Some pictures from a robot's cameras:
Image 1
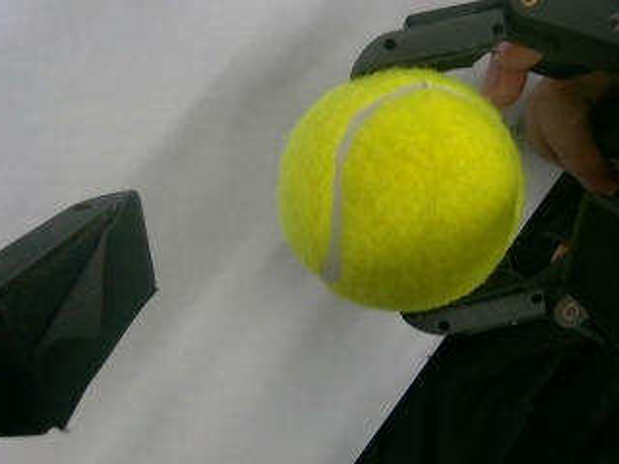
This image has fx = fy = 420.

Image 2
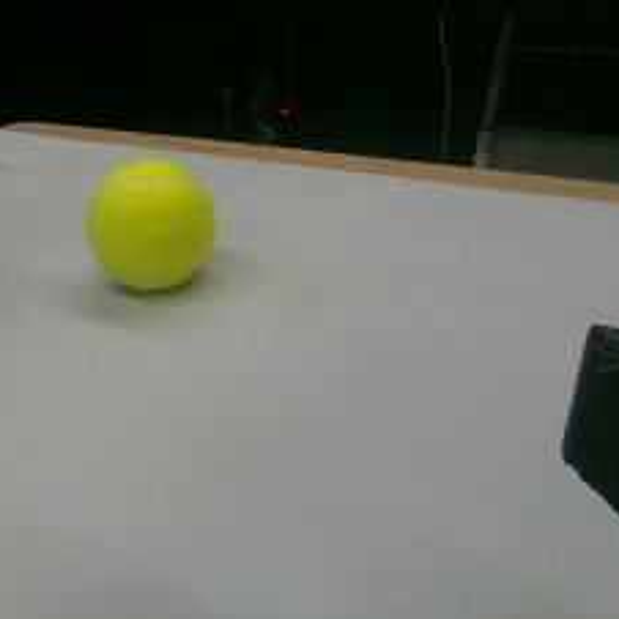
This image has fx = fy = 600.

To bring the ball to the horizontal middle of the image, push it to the right.
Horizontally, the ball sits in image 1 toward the right.
